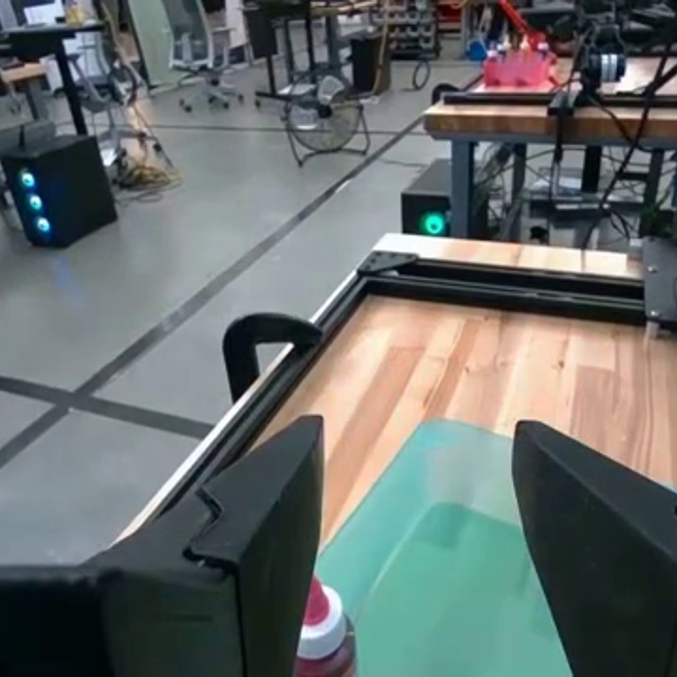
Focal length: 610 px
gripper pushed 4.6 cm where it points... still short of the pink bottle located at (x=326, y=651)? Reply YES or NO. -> YES
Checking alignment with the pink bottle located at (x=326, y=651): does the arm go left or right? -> left
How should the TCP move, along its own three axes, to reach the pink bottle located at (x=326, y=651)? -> 3.1 cm to the left; 15.8 cm down; 10.4 cm forward
